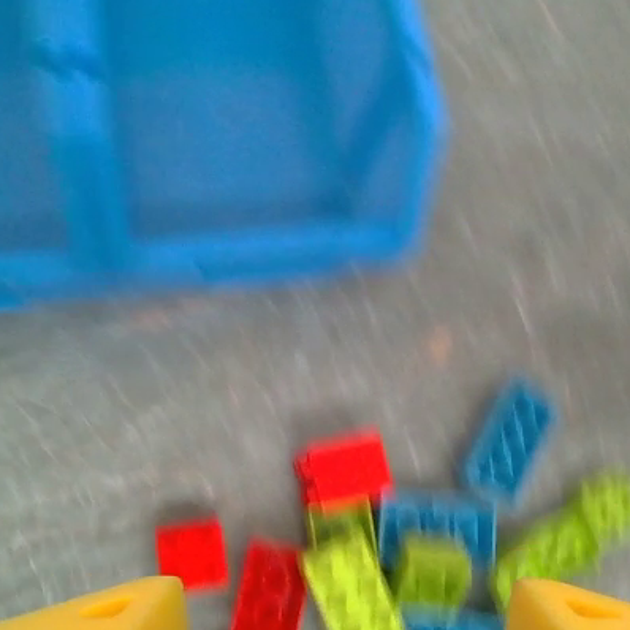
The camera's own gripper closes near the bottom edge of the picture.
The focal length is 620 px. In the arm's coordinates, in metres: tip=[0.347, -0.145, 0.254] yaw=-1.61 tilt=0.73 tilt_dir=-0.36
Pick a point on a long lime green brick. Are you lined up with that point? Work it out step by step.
Long lime green brick: pixel (342, 575)
Spot straight below the gripper: (228, 551)
Offset right in the image: about 0.051 m
Offset up in the image: about -0.011 m
Image right, in the arm's axes = (cos(yaw), sin(yaw)) = (cos(-1.61), sin(-1.61)) = (-0.039, -0.999)
Image up, in the arm's axes = (-sin(yaw), cos(yaw)) = (0.999, -0.039)
Move = offset right * image right + offset up * image up = 0.051 * (-0.039, -0.999) + (-0.011) * (0.999, -0.039) = (-0.013, -0.051) m
Target = tip + move = (0.347, -0.145) + (-0.013, -0.051) = (0.334, -0.196) m
Distance to move = sqrt((-0.013)^2 + (-0.051)^2) = 0.053 m
Lined up (within 0.02 m)? 0.053 >= 0.02, so no
